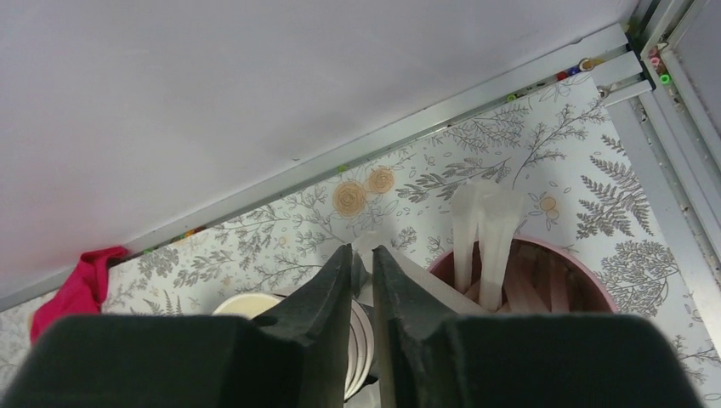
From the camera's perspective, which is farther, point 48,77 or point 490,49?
point 490,49

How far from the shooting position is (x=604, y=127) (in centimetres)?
31.1

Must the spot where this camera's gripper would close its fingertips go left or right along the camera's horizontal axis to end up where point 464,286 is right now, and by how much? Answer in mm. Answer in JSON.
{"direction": "right", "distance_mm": 59}

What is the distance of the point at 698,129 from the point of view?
31.0 centimetres

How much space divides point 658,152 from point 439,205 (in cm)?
18.9

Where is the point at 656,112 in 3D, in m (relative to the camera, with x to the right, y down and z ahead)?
(0.255, -0.083, 0.316)

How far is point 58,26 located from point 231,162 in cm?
21.0

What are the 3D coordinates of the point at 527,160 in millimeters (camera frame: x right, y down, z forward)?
(148, -44, 332)

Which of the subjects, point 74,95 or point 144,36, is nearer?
point 144,36

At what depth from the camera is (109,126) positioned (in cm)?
27.2

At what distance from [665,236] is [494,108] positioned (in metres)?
0.179

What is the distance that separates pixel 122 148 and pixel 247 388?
0.338 meters

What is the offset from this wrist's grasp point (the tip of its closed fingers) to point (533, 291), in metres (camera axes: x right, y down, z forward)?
(0.117, 0.039, 0.100)

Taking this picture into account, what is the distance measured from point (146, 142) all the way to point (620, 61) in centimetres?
42.0

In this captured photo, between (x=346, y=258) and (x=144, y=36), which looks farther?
(x=144, y=36)

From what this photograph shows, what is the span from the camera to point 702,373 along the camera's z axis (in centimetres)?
26.9

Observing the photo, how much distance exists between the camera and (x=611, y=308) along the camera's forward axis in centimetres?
16.5

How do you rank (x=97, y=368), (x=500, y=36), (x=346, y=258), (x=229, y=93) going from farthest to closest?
(x=500, y=36) → (x=229, y=93) → (x=346, y=258) → (x=97, y=368)

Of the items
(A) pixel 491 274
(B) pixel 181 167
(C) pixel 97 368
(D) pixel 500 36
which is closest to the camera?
(C) pixel 97 368

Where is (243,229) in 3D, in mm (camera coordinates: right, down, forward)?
(-149, 27, 455)

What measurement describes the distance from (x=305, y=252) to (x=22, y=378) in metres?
0.389

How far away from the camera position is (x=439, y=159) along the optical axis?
36.6cm

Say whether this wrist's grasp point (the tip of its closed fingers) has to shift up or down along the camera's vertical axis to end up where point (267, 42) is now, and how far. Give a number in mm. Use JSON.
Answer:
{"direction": "up", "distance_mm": 125}

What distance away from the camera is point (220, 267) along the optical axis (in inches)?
18.21

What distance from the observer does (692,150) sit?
0.307 meters

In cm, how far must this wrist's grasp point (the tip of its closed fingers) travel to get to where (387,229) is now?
23.1

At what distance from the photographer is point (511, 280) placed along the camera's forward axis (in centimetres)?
26.2
